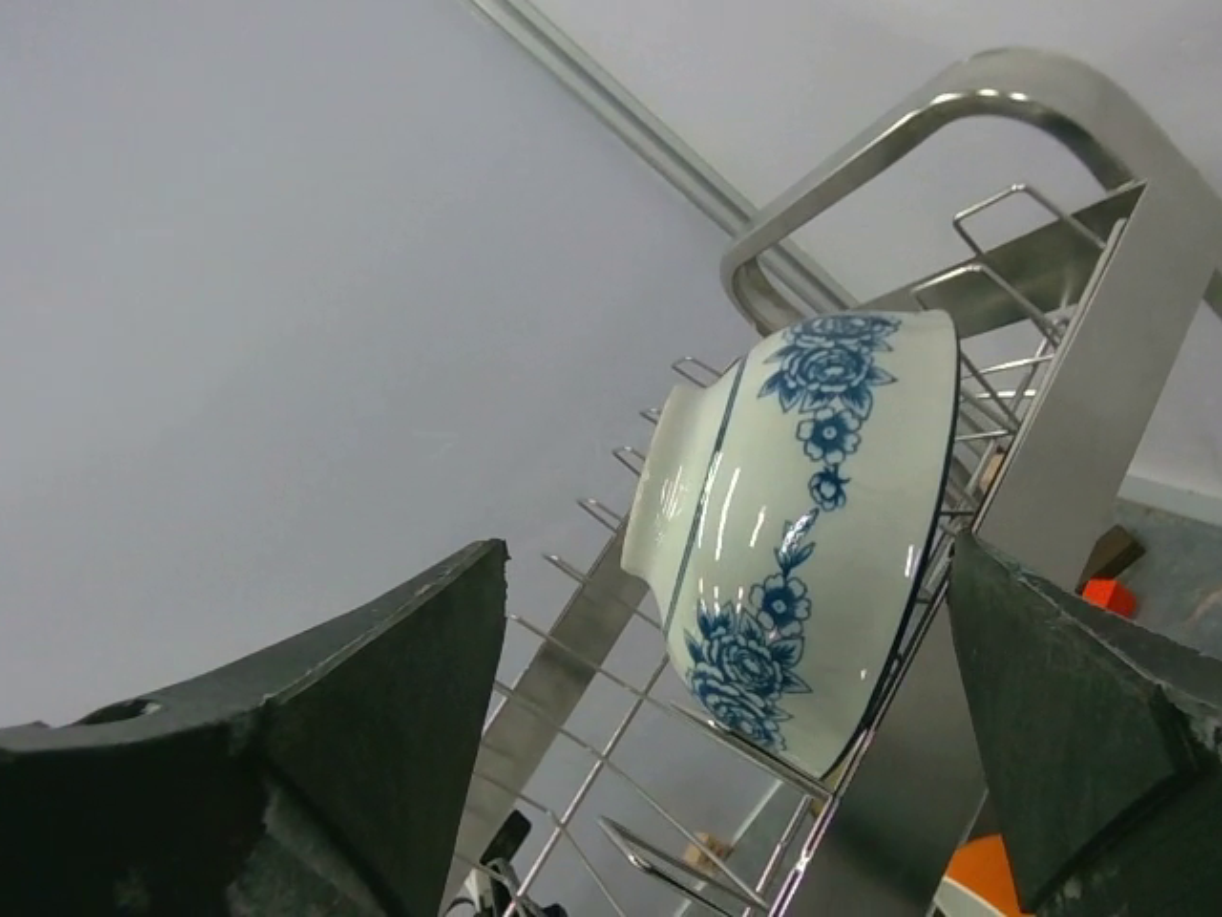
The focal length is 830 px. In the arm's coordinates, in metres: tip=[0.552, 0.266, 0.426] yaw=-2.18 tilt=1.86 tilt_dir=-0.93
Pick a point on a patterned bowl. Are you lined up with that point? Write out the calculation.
Patterned bowl: at (787, 505)
Where the gripper would land, going straight down: (754, 576)
Offset right in the image ≈ 0.012 m
Offset up in the image ≈ 0.005 m
Image right, in the arm's axes = (cos(yaw), sin(yaw)) = (cos(-2.18), sin(-2.18)) = (-0.572, -0.820)
Image up, in the arm's axes = (-sin(yaw), cos(yaw)) = (0.820, -0.572)
Move = offset right × image right + offset up × image up = 0.012 × (-0.572, -0.820) + 0.005 × (0.820, -0.572) = (-0.003, -0.013) m
New position = tip + move = (0.552, 0.266) + (-0.003, -0.013) = (0.549, 0.253) m
Distance to move = √((-0.003)² + (-0.013)²) = 0.013 m
Lined up (within 0.02 m)? 0.013 < 0.02, so yes
